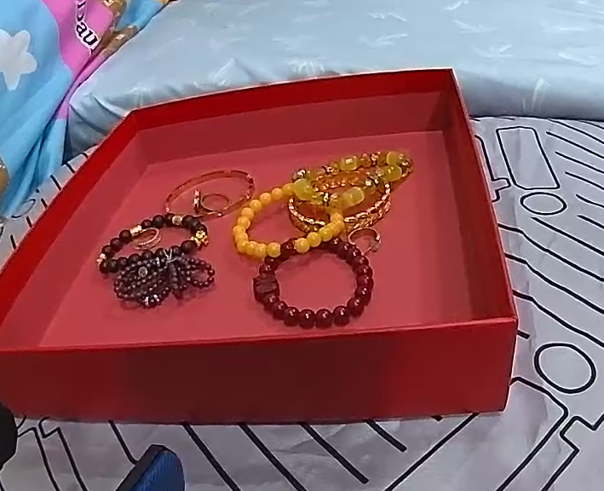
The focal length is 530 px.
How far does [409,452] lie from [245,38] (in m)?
0.45

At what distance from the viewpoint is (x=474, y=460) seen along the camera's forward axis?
0.549 feet

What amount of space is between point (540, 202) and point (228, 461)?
0.21m

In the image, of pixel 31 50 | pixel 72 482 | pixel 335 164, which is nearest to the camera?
pixel 72 482

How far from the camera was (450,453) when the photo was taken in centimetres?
17.2

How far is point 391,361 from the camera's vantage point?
16.5cm

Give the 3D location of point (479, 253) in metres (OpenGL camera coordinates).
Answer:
(0.080, -0.003, -0.230)

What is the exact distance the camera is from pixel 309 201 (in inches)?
11.77

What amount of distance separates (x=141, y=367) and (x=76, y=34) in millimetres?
494

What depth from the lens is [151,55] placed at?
1.772 feet

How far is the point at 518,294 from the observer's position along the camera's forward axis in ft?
0.74

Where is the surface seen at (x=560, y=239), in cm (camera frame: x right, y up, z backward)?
(13.3, 0.5, -25.0)

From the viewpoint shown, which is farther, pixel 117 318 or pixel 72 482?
pixel 117 318

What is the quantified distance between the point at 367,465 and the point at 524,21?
45.6cm

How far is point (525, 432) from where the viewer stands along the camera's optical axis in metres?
0.17

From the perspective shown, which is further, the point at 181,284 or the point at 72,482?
the point at 181,284

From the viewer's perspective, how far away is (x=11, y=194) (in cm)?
43.8
